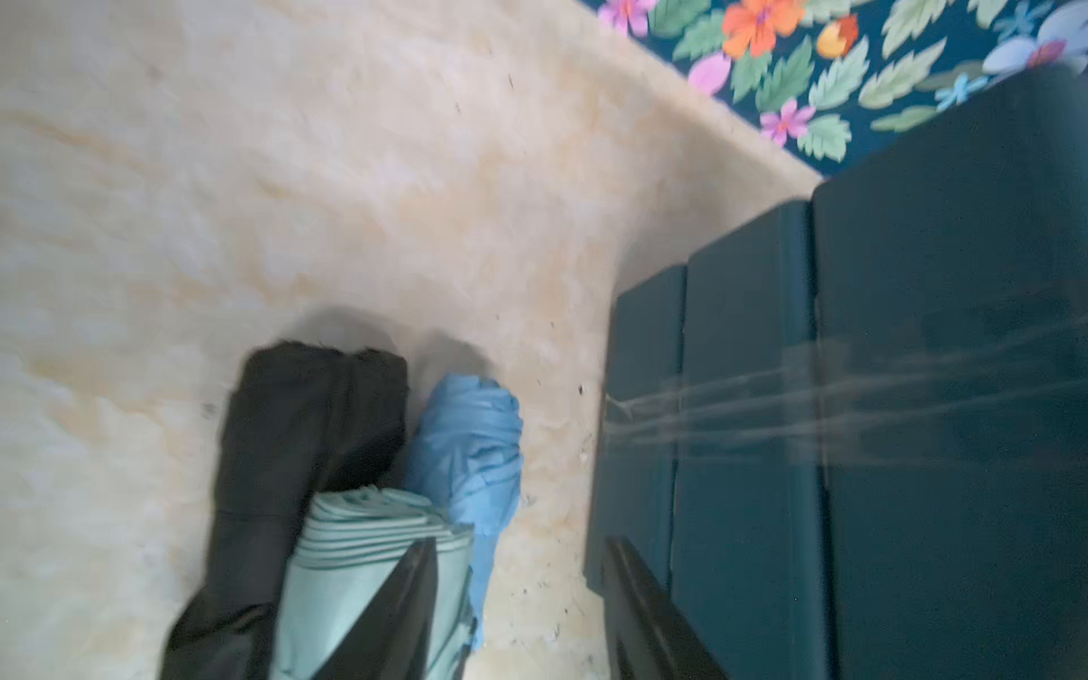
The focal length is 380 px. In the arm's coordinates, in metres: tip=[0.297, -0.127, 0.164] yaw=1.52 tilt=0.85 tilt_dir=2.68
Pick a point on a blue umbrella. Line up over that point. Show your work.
Blue umbrella: pixel (471, 449)
Going straight down, the gripper lands at: (459, 522)
Gap right in the picture ~ 0.013 m
Gap up in the picture ~ 0.029 m
Picture right, in the arm's axes = (cos(yaw), sin(yaw)) = (cos(1.52), sin(1.52)) = (0.051, 0.999)
Picture up, in the arm's axes = (-sin(yaw), cos(yaw)) = (-0.999, 0.051)
Move = gap right * picture right + gap up * picture up = 0.013 * (0.051, 0.999) + 0.029 * (-0.999, 0.051) = (-0.028, 0.014) m
Target = tip + move = (0.297, -0.127) + (-0.028, 0.014) = (0.269, -0.113) m
Distance to move = sqrt((-0.028)**2 + 0.014**2) = 0.031 m
Lined up to begin with (within 0.02 m)? 0.031 >= 0.02, so no
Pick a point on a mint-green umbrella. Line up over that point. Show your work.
Mint-green umbrella: pixel (364, 559)
Going straight down, the gripper lands at: (459, 522)
Gap right in the picture ~ -0.035 m
Gap up in the picture ~ -0.010 m
Picture right, in the arm's axes = (cos(yaw), sin(yaw)) = (cos(1.52), sin(1.52)) = (0.051, 0.999)
Picture up, in the arm's axes = (-sin(yaw), cos(yaw)) = (-0.999, 0.051)
Move = gap right * picture right + gap up * picture up = -0.035 * (0.051, 0.999) + (-0.010) * (-0.999, 0.051) = (0.008, -0.035) m
Target = tip + move = (0.297, -0.127) + (0.008, -0.035) = (0.305, -0.162) m
Distance to move = sqrt(0.008**2 + (-0.035)**2) = 0.036 m
Lined up to begin with (within 0.02 m)? 0.036 >= 0.02, so no
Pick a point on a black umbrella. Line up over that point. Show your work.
Black umbrella: pixel (307, 434)
Going straight down, the gripper lands at: (459, 522)
Gap right in the picture ~ -0.062 m
Gap up in the picture ~ 0.034 m
Picture right, in the arm's axes = (cos(yaw), sin(yaw)) = (cos(1.52), sin(1.52)) = (0.051, 0.999)
Picture up, in the arm's axes = (-sin(yaw), cos(yaw)) = (-0.999, 0.051)
Move = gap right * picture right + gap up * picture up = -0.062 * (0.051, 0.999) + 0.034 * (-0.999, 0.051) = (-0.037, -0.060) m
Target = tip + move = (0.297, -0.127) + (-0.037, -0.060) = (0.260, -0.187) m
Distance to move = sqrt((-0.037)**2 + (-0.060)**2) = 0.070 m
Lined up to begin with (within 0.02 m)? 0.070 >= 0.02, so no
